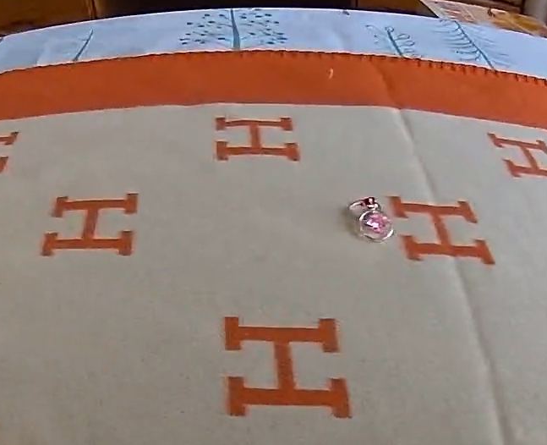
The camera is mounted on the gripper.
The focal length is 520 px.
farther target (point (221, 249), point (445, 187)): point (445, 187)
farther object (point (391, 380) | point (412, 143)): point (412, 143)
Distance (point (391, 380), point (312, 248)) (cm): 7.2
